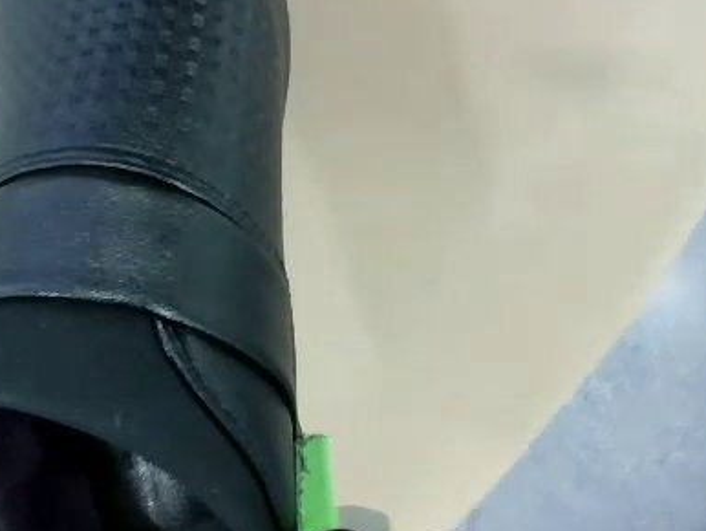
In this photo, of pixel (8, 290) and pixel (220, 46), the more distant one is pixel (220, 46).
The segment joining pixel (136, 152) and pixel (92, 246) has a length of 1.8 cm.
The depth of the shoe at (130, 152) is 9.6 cm.
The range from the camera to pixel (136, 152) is 9.7 cm.
